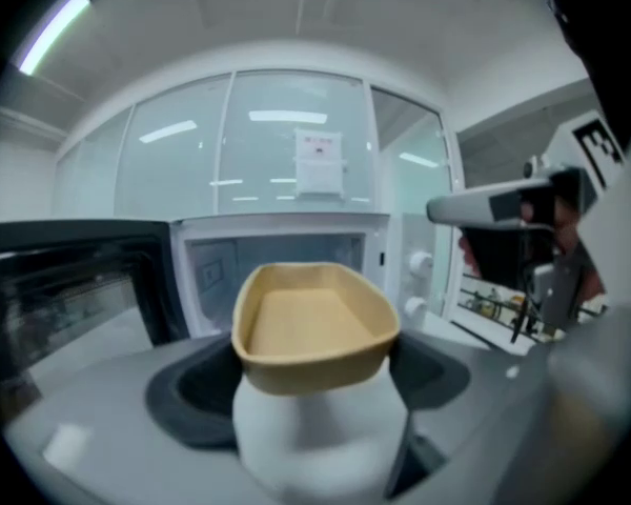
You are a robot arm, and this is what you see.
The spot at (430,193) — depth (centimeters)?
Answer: 136.4 cm
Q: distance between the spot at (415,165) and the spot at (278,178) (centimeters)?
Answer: 150.8 cm
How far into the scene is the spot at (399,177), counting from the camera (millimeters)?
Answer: 1651 mm
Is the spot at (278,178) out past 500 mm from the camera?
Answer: yes
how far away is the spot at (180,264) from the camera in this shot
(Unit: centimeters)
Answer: 18.7 cm
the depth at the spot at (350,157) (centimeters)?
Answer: 99.5 cm
